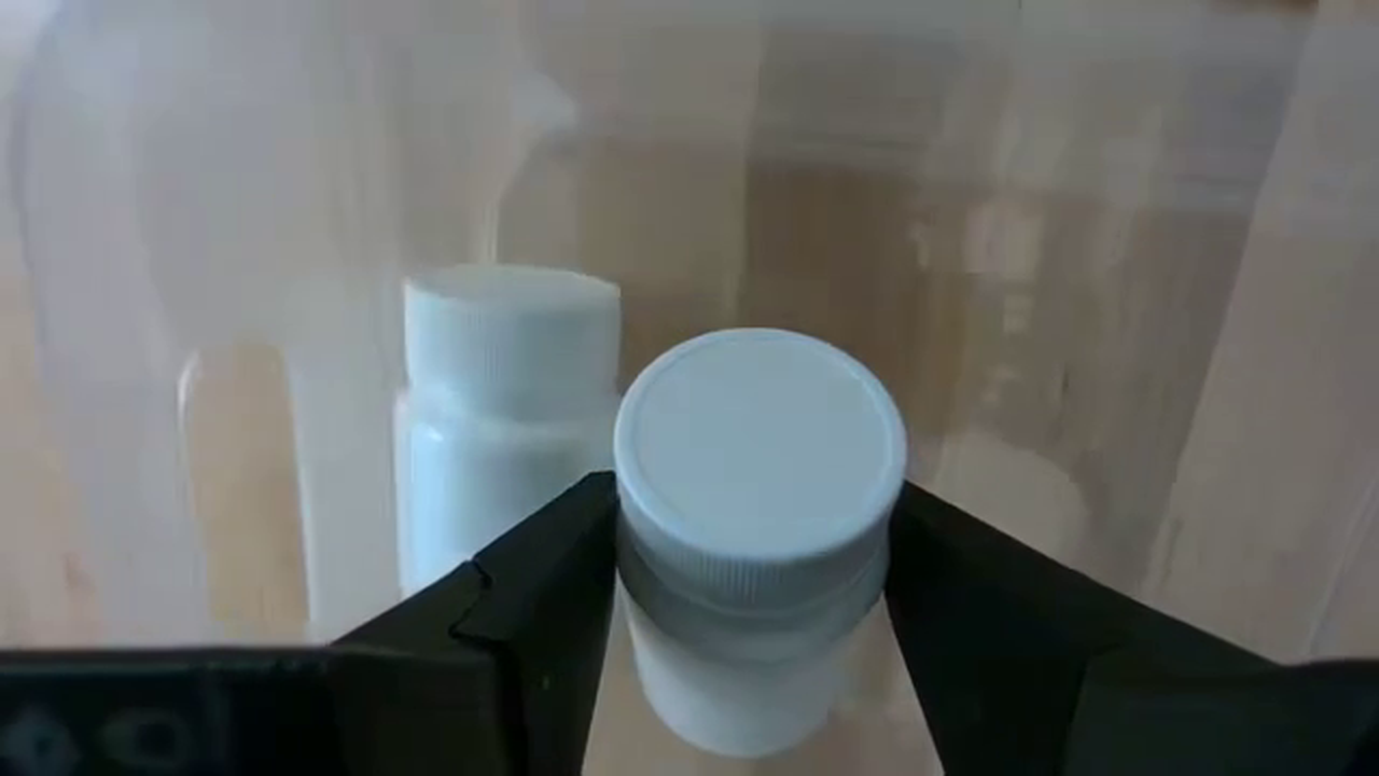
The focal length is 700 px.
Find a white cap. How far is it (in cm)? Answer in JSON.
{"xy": [513, 324], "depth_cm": 10.6}
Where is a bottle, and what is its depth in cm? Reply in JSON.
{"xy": [509, 399], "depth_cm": 10.9}
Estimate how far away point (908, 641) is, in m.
0.096
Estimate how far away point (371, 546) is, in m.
0.170
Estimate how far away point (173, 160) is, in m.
0.147
